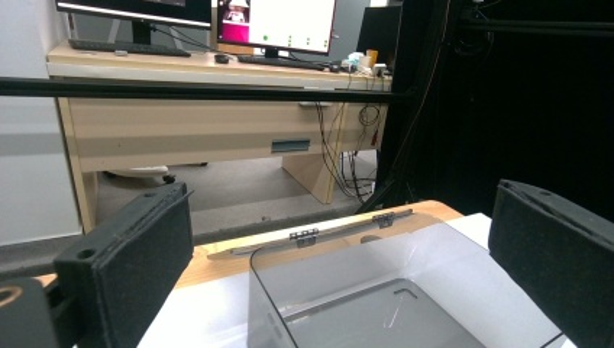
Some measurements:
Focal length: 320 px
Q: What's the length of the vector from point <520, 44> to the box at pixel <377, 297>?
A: 1280 mm.
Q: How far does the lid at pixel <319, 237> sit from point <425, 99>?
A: 1213 mm.
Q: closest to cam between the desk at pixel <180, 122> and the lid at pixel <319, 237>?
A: The lid.
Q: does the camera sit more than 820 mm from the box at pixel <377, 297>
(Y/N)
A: N.
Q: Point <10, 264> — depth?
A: 1126 mm.
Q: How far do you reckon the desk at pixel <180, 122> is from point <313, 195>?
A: 919 mm.
